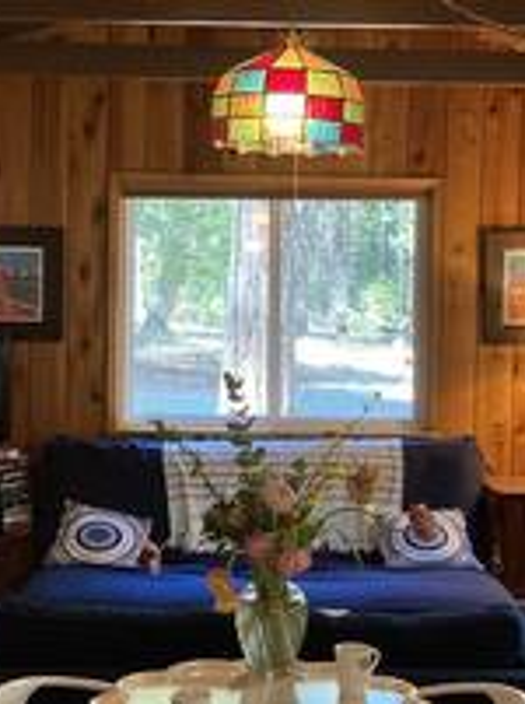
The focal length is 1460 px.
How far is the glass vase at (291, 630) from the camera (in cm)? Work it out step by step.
Endpoints: (253, 581), (253, 668)
True size ≈ 17.0 cm
Size in pixels = 668 - 581 = 87 px
Depth = focal length × true size / size in pixels = 1460 × 17.0 / 87 = 285.3 cm
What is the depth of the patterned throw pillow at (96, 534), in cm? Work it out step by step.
Endpoints: (56, 537), (159, 549)
True size ≈ 40.3 cm
Size in pixels = √((159 - 56)² + (549 - 537)²) = 104 px
Depth = focal length × true size / size in pixels = 1460 × 40.3 / 104 = 565.7 cm
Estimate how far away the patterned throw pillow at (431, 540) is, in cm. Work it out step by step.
Endpoints: (380, 540), (472, 542)
True size ≈ 36.1 cm
Size in pixels = √((472 - 380)² + (542 - 540)²) = 92 px
Depth = focal length × true size / size in pixels = 1460 × 36.1 / 92 = 572.9 cm
